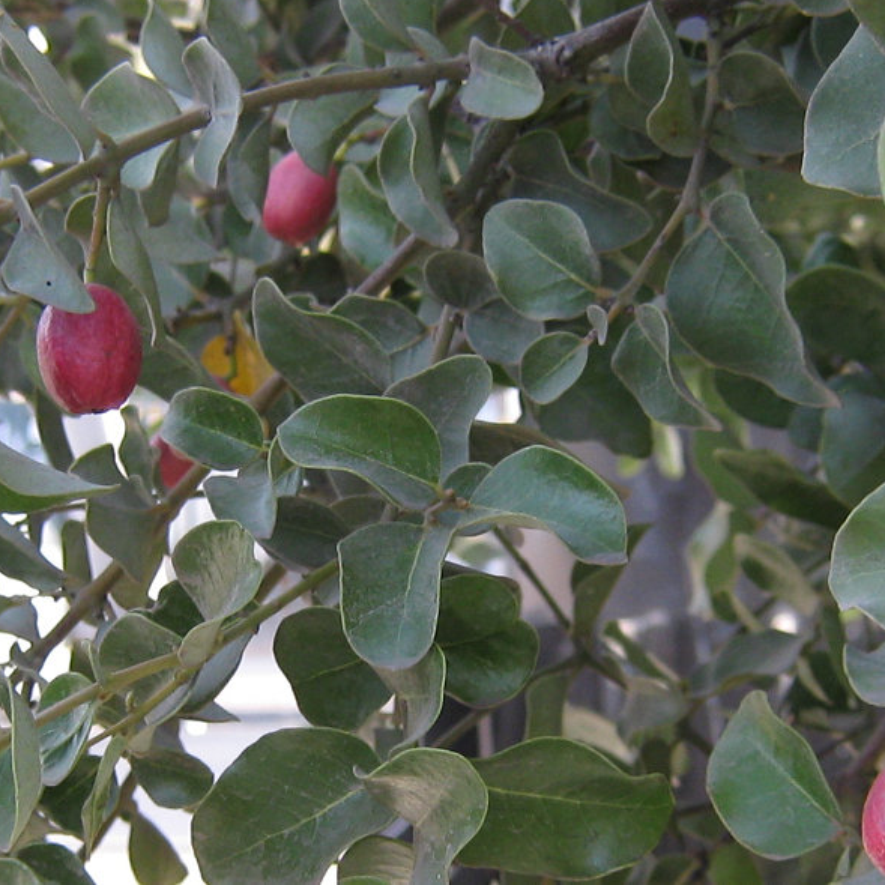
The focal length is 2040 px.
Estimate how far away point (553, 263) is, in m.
0.401
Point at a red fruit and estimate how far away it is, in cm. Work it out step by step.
Position in the image: (90, 353)
Endpoints: (78, 413), (102, 284)
Span in pixels = √((102 - 78)² + (413 - 284)²) = 131 px
Physical span ≈ 2.5 cm
Distance = focal length · physical span / span in pixels = 2040 · 2.5 / 131 = 38.9 cm
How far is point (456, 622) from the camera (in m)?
0.383
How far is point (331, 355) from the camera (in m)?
0.391
